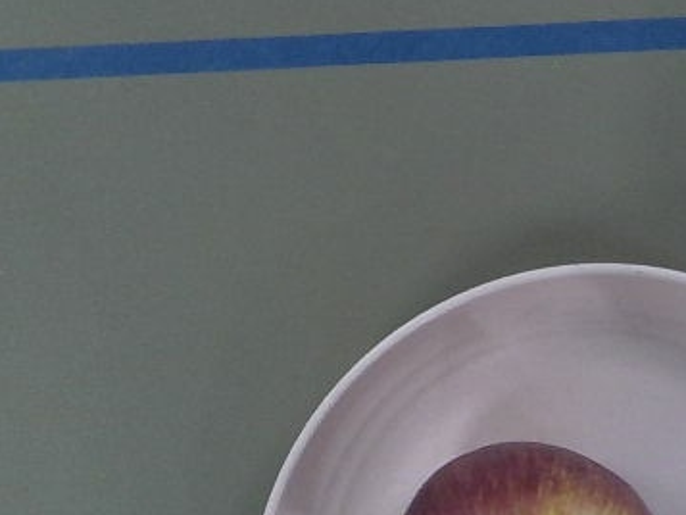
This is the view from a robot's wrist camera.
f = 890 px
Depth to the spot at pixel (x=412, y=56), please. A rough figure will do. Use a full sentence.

The spot at pixel (x=412, y=56) has a depth from the camera of 276 millimeters.

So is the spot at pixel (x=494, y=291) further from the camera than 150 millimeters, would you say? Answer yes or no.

Yes.

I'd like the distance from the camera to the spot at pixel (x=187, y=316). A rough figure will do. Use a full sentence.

The range from the camera to the spot at pixel (x=187, y=316) is 283 millimeters.

